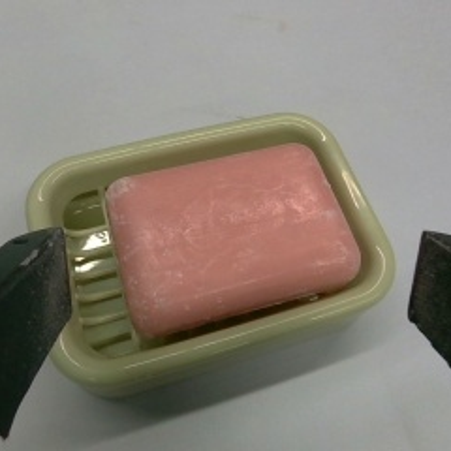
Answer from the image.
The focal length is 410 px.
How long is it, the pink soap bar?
7 centimeters

